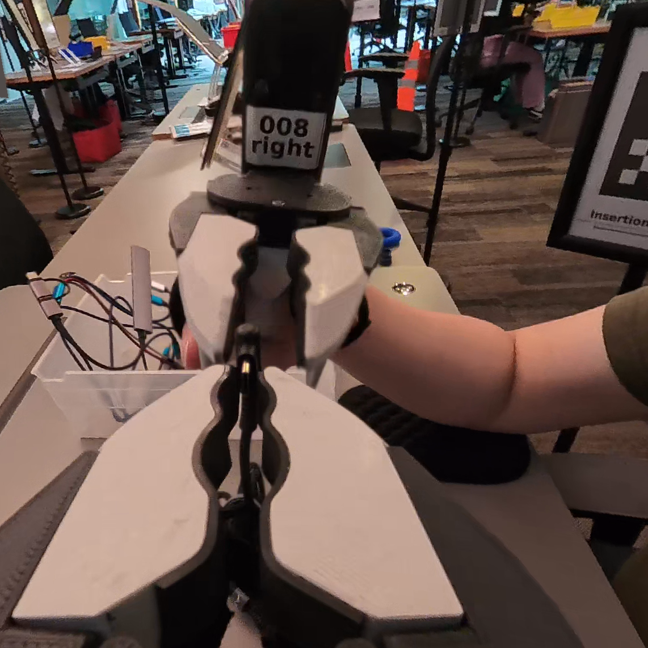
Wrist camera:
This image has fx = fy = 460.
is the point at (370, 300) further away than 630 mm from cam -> nope
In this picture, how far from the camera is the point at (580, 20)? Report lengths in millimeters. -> 4113 mm
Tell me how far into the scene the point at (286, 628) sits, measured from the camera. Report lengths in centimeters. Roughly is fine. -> 7 cm
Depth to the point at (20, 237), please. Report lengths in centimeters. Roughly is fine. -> 107 cm
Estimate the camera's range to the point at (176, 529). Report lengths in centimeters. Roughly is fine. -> 7 cm
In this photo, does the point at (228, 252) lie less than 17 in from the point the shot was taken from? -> yep
